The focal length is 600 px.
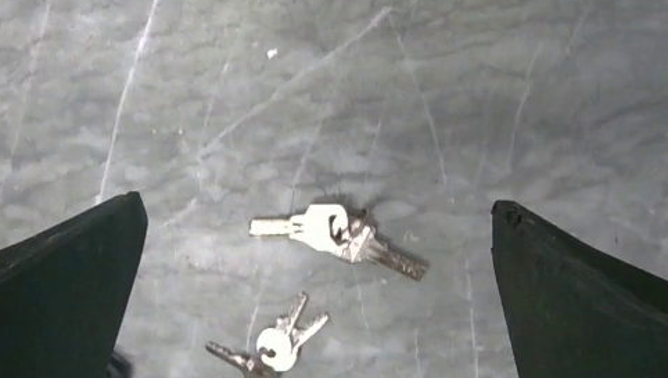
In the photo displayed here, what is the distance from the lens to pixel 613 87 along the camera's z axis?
0.214 meters

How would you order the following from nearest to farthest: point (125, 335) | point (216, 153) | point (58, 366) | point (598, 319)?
point (598, 319)
point (58, 366)
point (216, 153)
point (125, 335)

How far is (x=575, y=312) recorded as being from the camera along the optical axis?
97 mm

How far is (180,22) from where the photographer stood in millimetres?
224

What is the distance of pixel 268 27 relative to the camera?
0.724ft

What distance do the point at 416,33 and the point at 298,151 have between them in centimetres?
6.3

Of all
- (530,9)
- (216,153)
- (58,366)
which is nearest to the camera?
(58,366)

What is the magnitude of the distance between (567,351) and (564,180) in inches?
5.34

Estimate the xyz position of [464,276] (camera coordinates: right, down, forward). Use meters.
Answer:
(0.051, 0.034, 0.238)

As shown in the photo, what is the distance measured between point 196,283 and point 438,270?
0.323 feet

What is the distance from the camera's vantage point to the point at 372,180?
0.232 meters

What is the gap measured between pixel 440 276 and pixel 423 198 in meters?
0.032

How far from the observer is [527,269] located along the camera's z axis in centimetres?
12.0

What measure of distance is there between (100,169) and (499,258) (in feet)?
0.553

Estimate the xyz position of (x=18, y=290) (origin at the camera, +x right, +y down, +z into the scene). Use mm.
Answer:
(-49, 16, 94)

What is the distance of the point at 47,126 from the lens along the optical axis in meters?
0.240

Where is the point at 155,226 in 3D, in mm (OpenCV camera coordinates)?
(-72, 15, 246)

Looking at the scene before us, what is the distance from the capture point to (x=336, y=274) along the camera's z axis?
244 mm

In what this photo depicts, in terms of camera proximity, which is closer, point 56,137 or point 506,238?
point 506,238

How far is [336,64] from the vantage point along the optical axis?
0.222m

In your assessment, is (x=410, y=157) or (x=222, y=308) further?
(x=222, y=308)

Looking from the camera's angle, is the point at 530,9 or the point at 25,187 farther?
the point at 25,187

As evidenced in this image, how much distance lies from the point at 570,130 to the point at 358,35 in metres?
0.085
